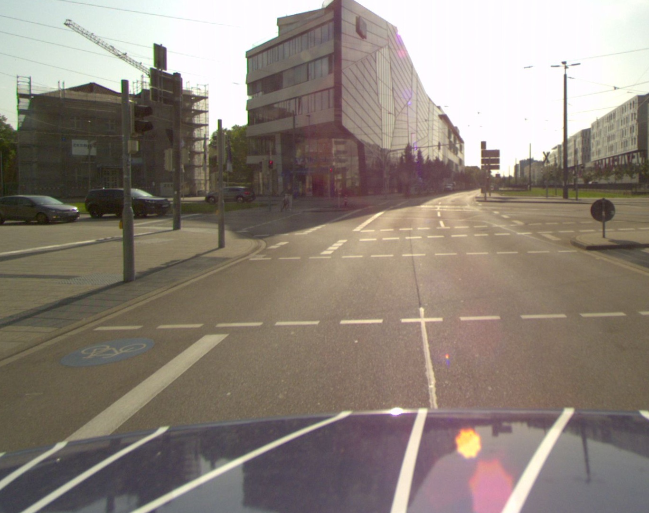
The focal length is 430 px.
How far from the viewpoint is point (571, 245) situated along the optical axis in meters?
10.0

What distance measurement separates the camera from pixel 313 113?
1930 inches

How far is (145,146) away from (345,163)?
26911mm

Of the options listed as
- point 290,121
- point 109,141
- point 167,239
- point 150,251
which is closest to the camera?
point 150,251

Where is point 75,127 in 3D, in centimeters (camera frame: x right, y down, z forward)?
(-3054, -1689, 6204)

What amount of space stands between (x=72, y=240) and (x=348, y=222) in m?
9.85

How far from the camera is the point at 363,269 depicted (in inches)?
359

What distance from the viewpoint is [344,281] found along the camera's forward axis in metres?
8.20

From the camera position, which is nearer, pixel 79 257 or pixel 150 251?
pixel 79 257

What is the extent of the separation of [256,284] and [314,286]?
1221 millimetres

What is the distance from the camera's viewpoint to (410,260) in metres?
9.79

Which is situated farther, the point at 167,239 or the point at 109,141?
the point at 109,141

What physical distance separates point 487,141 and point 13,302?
140ft

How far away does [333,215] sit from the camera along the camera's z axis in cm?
2404

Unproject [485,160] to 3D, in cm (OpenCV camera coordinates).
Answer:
(1726, -997, 4272)

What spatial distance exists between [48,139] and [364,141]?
38972 mm

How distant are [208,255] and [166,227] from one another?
10.4m

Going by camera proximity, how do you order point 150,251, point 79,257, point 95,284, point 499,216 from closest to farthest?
point 95,284 < point 79,257 < point 150,251 < point 499,216

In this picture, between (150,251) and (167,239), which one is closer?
(150,251)

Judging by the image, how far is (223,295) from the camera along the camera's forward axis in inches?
312

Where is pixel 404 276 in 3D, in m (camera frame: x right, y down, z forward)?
(1.57, 0.39, 8.16)

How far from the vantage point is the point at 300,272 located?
9308mm

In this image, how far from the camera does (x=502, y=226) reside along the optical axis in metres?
16.0
